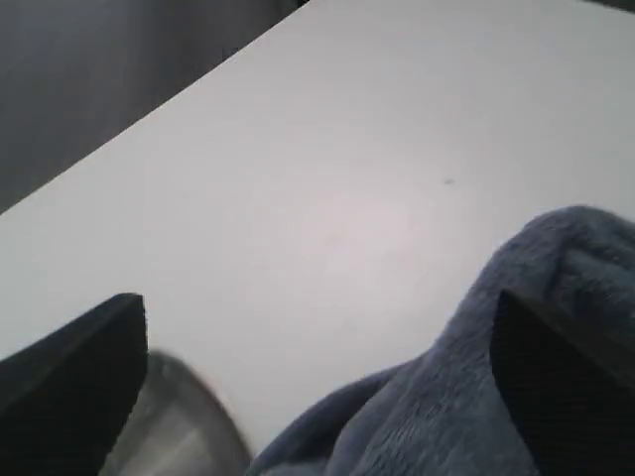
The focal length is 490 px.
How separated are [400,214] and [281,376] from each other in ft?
0.49

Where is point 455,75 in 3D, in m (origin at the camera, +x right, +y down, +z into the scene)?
(0.134, -0.133, 0.467)

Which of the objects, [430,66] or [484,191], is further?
[430,66]

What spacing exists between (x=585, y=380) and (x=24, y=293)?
15.98 inches

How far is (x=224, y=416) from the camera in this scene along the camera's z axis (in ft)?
0.97

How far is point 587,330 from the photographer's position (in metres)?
0.10

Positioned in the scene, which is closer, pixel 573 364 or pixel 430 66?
pixel 573 364

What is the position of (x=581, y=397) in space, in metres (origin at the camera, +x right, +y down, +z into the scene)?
(0.046, 0.031, 0.086)

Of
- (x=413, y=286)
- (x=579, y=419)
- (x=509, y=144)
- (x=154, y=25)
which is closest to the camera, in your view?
(x=579, y=419)

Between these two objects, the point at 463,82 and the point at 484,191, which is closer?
the point at 484,191

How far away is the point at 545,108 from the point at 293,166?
22.4 cm

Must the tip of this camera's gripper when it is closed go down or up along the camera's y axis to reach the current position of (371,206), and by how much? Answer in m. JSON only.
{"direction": "up", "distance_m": 0.039}

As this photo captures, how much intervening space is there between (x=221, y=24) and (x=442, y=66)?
25.81 inches

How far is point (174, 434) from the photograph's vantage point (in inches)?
11.90

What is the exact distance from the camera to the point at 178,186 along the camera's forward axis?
0.43m

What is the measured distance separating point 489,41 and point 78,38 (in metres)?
0.64

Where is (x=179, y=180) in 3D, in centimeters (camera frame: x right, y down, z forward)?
(-12.0, -3.1, 43.2)

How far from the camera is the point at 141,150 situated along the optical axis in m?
0.46

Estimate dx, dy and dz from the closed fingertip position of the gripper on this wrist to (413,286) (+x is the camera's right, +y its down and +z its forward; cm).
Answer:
(6.6, 1.7, 21.8)

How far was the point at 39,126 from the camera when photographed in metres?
0.80

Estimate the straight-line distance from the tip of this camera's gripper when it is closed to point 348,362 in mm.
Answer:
205

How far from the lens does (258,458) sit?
0.28m

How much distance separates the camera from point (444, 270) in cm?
34.1

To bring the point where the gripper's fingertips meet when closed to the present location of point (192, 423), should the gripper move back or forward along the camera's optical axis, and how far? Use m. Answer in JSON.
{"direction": "forward", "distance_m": 0.183}

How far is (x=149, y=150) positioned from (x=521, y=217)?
1.082 feet

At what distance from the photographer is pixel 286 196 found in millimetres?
405

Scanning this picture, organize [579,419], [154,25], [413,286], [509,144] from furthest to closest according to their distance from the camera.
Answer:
[154,25], [509,144], [413,286], [579,419]
